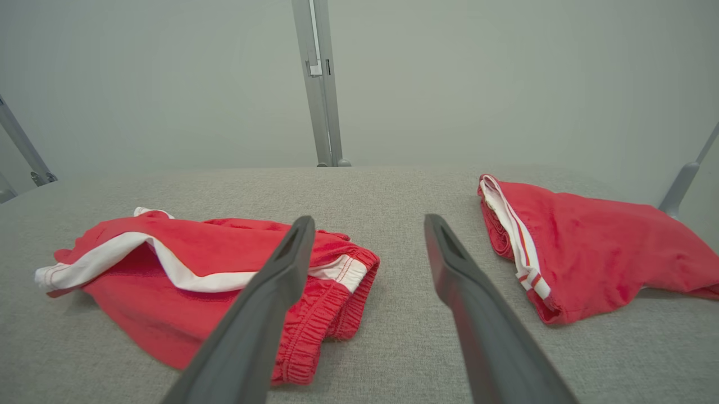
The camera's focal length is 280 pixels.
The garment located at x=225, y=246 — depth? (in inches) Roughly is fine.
10 inches
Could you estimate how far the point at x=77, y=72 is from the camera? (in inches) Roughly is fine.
26 inches
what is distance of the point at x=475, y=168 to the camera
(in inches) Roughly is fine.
17 inches
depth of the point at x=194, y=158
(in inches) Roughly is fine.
31 inches
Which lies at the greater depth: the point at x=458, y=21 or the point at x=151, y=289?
the point at x=458, y=21
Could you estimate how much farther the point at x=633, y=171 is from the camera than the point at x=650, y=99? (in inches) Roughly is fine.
4 inches
